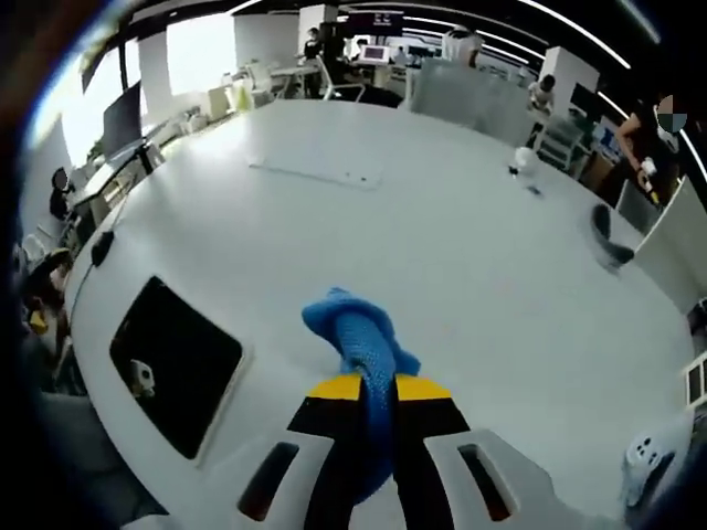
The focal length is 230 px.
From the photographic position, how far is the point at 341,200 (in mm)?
363

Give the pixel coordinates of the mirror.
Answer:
(175, 364)

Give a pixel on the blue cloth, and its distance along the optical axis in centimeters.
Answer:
(359, 331), 11.3 centimeters

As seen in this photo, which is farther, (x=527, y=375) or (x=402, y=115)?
(x=402, y=115)

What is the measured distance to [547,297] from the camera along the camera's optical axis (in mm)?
276

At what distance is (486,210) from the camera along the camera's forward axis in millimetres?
383

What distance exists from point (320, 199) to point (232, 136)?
52.2 centimetres

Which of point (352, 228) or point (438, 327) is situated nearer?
point (438, 327)

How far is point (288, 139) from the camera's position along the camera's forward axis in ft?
1.702

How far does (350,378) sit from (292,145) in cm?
56.6

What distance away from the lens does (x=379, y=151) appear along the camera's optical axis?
0.483 meters

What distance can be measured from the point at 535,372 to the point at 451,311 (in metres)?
0.139

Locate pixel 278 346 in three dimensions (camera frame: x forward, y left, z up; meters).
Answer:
(0.221, 0.092, -0.078)

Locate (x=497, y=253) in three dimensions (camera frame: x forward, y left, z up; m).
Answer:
(0.319, -0.199, 0.027)

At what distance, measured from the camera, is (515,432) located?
6.68 inches

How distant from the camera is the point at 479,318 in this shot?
0.253 metres

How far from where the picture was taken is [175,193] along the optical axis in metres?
0.380

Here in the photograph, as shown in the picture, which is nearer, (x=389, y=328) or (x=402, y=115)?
(x=389, y=328)

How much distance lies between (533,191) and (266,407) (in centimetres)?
68.1
